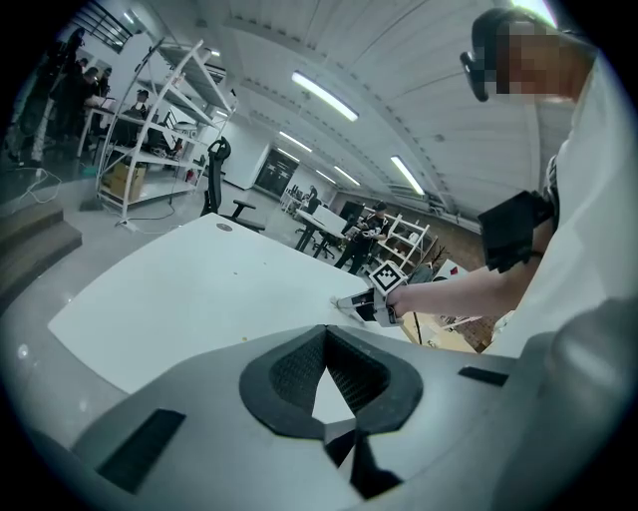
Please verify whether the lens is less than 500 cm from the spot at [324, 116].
Yes
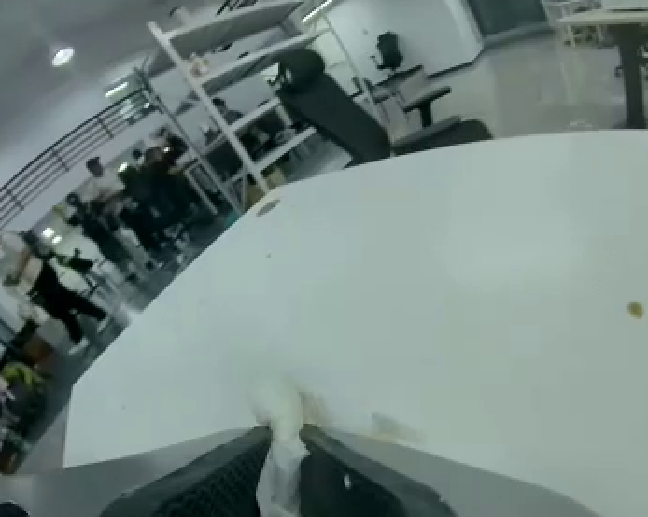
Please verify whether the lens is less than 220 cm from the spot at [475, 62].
No
